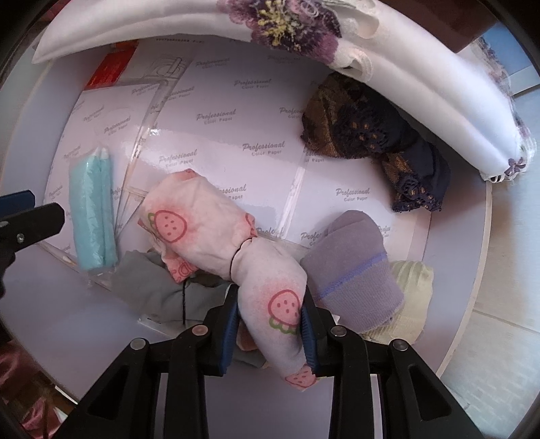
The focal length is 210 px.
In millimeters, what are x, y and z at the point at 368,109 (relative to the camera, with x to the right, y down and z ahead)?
(86, -98, 151)

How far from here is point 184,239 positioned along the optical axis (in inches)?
4.43

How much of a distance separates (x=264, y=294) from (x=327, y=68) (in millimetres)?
244

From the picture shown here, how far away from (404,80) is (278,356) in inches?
6.56

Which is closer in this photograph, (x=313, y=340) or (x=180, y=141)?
(x=313, y=340)

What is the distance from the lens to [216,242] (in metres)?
0.117

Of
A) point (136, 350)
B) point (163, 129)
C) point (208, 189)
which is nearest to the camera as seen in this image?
point (136, 350)

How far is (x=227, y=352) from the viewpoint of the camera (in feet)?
0.230

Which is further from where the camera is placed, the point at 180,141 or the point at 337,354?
the point at 180,141

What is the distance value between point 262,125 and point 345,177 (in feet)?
0.311

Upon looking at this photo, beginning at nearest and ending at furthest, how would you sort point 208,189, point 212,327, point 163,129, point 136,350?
point 136,350 → point 212,327 → point 208,189 → point 163,129

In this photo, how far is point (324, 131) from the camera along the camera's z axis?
17.3 centimetres

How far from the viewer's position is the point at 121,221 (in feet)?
0.584

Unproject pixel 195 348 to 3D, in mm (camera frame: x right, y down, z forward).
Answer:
(-28, 48, 63)

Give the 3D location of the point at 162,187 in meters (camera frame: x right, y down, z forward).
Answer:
(-0.064, -0.020, 0.113)

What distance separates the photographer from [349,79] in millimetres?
151

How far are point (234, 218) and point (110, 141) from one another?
0.631 ft

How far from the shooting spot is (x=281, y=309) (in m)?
0.096

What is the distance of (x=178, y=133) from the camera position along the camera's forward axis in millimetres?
184

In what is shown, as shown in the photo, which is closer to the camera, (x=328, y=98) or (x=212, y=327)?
(x=212, y=327)

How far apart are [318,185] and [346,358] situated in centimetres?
15.7

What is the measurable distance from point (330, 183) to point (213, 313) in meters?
0.155

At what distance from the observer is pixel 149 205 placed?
109mm
